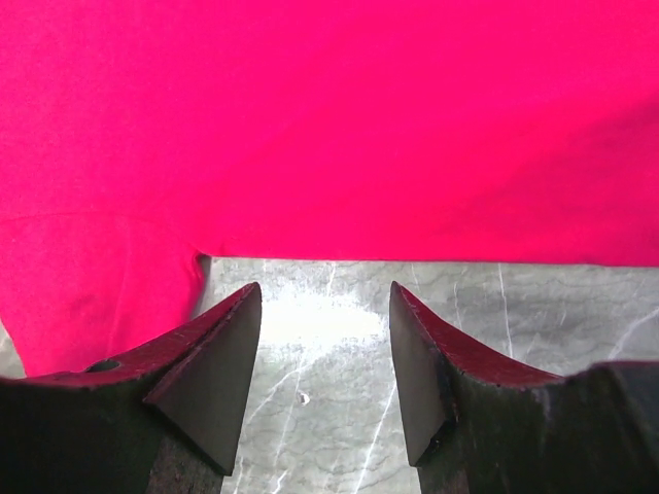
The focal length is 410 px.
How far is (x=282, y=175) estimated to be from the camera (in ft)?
0.74

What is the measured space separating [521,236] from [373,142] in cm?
8.7

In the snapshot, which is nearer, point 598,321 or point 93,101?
point 598,321

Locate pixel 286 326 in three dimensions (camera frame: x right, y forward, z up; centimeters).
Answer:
(-2.9, 23.5, -4.7)

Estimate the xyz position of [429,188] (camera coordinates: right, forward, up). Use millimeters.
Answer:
(47, 205, 28)

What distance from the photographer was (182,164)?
24.5 centimetres

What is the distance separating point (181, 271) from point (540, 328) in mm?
204

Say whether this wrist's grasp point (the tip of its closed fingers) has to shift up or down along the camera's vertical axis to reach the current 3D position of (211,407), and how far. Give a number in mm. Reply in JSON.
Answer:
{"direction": "down", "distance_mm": 19}

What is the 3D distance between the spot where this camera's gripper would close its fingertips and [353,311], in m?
0.08

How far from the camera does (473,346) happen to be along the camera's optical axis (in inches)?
3.53

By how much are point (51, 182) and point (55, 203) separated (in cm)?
1.4

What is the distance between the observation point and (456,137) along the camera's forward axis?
7.83 inches

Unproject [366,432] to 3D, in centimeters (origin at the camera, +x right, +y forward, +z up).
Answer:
(1.6, 22.6, -10.5)

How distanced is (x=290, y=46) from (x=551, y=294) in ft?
0.61

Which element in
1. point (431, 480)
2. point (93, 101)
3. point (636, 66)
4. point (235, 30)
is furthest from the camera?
point (93, 101)

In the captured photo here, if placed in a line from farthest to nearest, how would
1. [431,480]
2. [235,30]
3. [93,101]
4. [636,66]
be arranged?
[93,101] > [235,30] > [636,66] > [431,480]

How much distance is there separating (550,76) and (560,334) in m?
0.12

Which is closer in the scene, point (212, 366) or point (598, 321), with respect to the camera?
point (212, 366)

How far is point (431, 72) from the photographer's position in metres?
0.20

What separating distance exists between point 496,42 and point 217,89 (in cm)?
15.2

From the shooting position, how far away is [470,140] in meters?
0.20

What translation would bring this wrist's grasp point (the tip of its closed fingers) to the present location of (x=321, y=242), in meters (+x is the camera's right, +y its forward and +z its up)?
(-0.003, 0.075, 0.020)

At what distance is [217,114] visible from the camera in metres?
0.24

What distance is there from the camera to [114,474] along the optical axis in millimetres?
60

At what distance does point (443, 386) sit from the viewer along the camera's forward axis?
2.88 inches

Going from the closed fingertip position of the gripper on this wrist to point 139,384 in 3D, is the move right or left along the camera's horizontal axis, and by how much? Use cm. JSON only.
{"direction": "left", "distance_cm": 2.5}
